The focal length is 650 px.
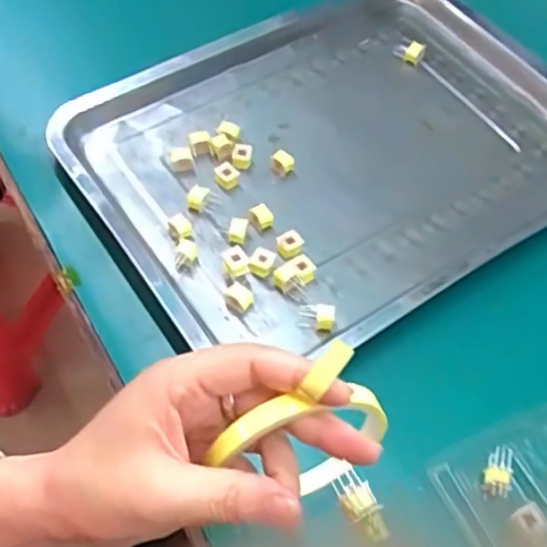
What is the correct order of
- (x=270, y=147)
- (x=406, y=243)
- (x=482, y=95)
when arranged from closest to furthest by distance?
(x=406, y=243)
(x=270, y=147)
(x=482, y=95)

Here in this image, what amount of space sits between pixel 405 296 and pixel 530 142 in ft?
0.67

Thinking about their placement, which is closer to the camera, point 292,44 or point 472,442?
point 472,442

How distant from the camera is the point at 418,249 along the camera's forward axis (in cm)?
46.8

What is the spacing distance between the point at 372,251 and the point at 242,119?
162 millimetres

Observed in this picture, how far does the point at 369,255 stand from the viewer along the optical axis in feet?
1.53

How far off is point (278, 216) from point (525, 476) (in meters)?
0.23

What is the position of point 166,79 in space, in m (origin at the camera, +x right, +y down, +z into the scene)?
(-0.089, -0.163, 0.542)

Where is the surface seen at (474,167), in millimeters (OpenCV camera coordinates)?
(160, -85, 522)

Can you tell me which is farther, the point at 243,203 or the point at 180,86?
the point at 180,86

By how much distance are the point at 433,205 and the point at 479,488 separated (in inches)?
8.40

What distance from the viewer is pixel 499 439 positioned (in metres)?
0.39

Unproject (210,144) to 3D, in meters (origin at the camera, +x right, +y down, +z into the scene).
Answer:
(-0.049, -0.101, 0.507)

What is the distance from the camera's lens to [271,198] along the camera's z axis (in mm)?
489

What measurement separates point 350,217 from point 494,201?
0.11m

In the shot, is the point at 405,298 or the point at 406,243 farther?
the point at 406,243

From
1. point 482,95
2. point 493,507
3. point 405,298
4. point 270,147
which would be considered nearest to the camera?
point 493,507

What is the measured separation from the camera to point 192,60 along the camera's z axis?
21.31 inches

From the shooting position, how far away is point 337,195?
0.50 metres

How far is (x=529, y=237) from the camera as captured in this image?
1.507 feet

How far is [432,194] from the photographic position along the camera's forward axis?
505mm

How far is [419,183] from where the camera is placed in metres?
0.51

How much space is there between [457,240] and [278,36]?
0.25 m
